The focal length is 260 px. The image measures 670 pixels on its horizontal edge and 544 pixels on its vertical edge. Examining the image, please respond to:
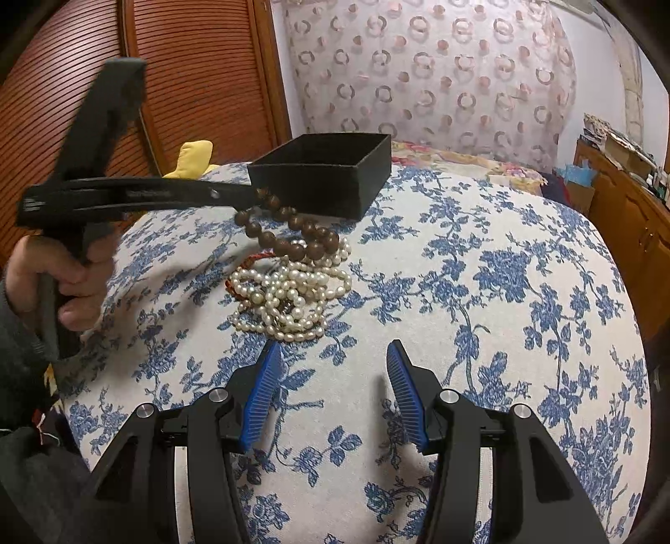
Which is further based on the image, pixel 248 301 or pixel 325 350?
pixel 248 301

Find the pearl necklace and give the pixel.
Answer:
(289, 297)

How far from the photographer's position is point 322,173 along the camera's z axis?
0.221m

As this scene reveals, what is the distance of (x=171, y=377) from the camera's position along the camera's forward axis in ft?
0.472

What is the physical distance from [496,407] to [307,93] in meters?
2.451

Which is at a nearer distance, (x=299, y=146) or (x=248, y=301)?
(x=248, y=301)

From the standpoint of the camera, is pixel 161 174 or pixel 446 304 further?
pixel 161 174

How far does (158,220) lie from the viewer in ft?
1.096

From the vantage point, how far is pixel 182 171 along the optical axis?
58.6 cm

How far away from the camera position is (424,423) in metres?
0.066

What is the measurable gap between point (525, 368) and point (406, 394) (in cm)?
9.8

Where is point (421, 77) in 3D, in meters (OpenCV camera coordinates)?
(0.657, -1.528, 1.384)

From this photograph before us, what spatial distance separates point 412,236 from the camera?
0.218 meters

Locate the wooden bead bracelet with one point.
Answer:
[289,234]

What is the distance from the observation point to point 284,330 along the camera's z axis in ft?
0.520

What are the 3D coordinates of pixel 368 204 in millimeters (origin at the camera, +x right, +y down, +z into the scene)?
(36, -80, 256)

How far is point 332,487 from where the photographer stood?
0.309 ft

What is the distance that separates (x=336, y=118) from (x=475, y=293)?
225.5cm

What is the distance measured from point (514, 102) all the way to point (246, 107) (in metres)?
1.807
